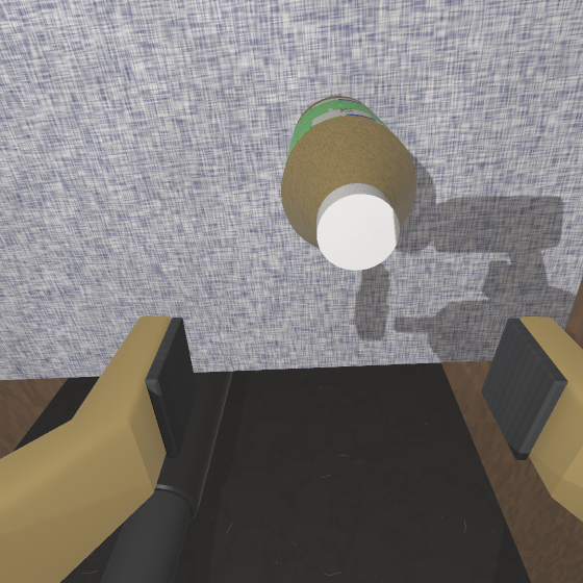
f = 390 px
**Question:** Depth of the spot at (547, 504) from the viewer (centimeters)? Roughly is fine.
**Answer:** The camera is 174 cm from the spot at (547, 504).

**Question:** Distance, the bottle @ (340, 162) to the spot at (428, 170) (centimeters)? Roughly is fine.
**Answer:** Close to 16 cm.

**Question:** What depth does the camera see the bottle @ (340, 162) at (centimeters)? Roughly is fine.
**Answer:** I'd estimate 16 cm.

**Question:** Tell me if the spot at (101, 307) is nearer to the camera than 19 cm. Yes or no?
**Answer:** no

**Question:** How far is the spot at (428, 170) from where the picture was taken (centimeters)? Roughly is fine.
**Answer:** Maybe 29 cm.

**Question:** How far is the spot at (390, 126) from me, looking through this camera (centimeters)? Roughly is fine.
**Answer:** It's roughly 27 cm from the lens.

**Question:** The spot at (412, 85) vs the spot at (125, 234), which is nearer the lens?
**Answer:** The spot at (412, 85).

